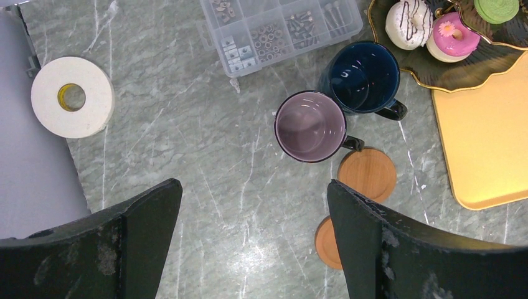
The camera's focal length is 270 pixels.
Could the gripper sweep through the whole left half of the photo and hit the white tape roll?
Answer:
yes
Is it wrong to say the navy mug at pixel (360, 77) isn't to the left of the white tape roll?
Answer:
no
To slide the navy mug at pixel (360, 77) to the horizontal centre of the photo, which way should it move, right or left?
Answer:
left
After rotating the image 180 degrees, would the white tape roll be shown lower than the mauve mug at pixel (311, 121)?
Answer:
yes
